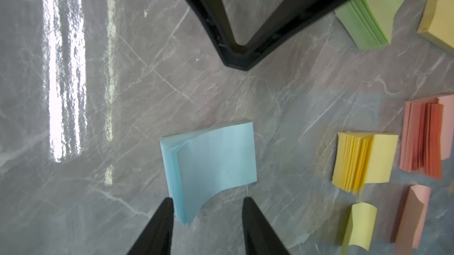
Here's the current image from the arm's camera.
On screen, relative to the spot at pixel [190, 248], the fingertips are higher.
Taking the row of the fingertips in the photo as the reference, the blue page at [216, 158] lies above it.
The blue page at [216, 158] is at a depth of 15 centimetres.
